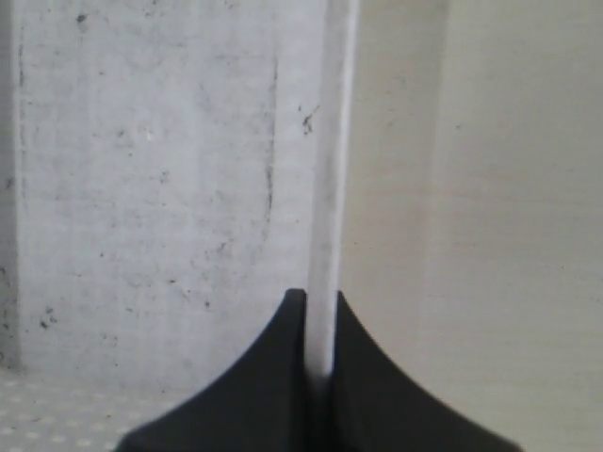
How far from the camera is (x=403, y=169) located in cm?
15.9

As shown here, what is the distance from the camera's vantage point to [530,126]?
15.3 cm

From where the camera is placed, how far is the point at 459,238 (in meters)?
0.160

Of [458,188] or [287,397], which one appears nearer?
[287,397]

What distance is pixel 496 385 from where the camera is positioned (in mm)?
166

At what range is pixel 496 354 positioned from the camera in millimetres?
165

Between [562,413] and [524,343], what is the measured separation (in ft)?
0.097

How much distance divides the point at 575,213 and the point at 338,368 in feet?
0.384

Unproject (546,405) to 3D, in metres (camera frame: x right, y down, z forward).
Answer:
(0.087, 0.070, 0.165)

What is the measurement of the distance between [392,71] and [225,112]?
2.27 inches

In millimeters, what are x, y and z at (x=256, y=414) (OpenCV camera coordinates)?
(-6, 28, 62)

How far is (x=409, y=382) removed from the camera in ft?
0.247

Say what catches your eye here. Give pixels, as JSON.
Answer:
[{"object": "thin white wall", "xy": [331, 140]}]

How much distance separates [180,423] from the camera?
5.9 cm

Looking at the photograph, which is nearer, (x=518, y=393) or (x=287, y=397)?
(x=287, y=397)

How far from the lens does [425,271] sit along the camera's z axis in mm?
163
